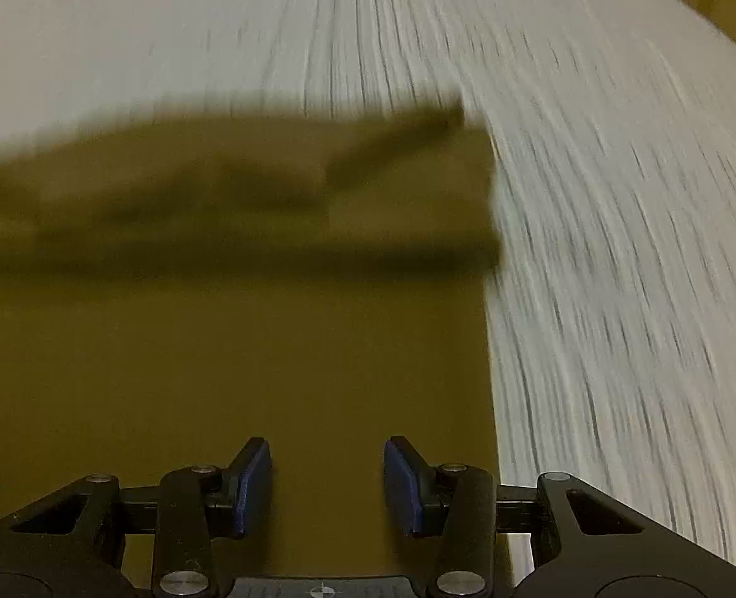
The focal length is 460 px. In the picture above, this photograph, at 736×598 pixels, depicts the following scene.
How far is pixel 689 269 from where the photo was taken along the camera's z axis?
0.772 feet

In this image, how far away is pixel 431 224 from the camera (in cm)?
22.6

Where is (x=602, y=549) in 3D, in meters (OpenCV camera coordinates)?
(0.038, 0.038, 0.060)

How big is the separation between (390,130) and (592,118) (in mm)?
182

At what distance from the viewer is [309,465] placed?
0.520ft

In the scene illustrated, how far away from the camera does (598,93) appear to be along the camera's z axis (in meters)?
0.361

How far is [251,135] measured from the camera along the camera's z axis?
0.868 feet

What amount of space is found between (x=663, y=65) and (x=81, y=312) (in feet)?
2.059

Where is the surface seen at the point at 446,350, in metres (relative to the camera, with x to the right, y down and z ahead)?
(0.032, 0.020, 0.190)

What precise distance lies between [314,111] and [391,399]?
0.660 ft

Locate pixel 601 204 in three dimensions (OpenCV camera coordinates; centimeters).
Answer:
(14.4, -6.0, 26.2)

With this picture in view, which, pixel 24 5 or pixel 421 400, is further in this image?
pixel 24 5

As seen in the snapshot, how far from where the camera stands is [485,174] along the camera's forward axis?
25.9cm

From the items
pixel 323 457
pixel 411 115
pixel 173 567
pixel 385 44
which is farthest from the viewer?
pixel 385 44

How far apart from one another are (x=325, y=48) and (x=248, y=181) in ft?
0.694

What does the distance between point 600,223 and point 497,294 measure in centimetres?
9.6

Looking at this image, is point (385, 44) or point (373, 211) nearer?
point (373, 211)

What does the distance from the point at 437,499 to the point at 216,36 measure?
45.6cm

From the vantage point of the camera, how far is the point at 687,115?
365 millimetres

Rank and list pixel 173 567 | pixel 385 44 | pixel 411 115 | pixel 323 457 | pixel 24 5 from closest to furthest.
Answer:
pixel 173 567 < pixel 323 457 < pixel 411 115 < pixel 385 44 < pixel 24 5

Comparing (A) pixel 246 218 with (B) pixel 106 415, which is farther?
(A) pixel 246 218

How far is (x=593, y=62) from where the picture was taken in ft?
1.341

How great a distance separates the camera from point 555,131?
0.308 metres
